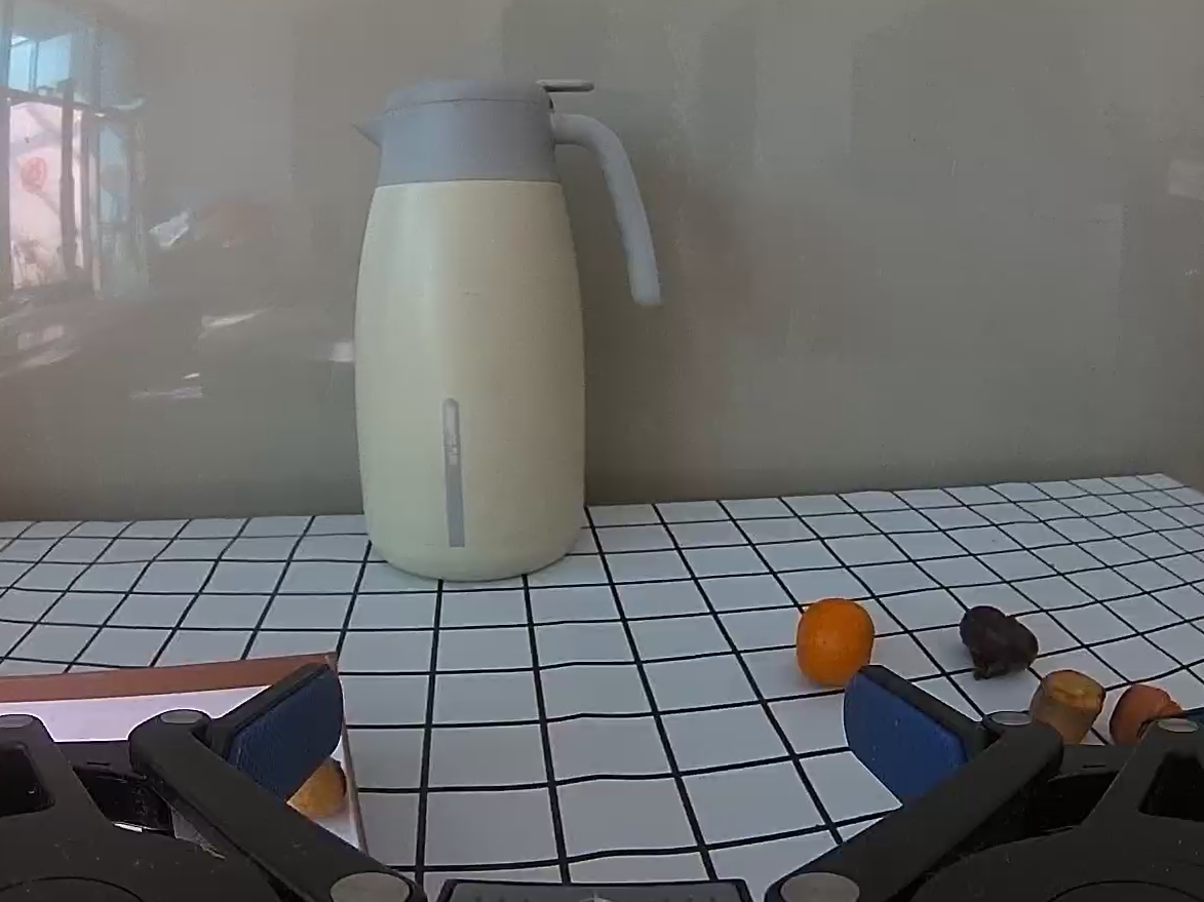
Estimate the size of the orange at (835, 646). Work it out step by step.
Actual size ≈ 4.0 cm
Edges: (835, 597), (835, 689)
Size in pixels = 689 − 597 = 92 px
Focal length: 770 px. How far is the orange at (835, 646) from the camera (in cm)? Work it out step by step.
Distance = focal length × actual size / size in pixels = 770 × 4.0 / 92 = 33.5 cm
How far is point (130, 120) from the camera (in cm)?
43.5
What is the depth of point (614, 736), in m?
0.298
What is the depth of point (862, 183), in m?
0.518
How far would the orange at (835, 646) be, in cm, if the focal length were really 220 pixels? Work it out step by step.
Distance = focal length × actual size / size in pixels = 220 × 4.0 / 92 = 9.6 cm
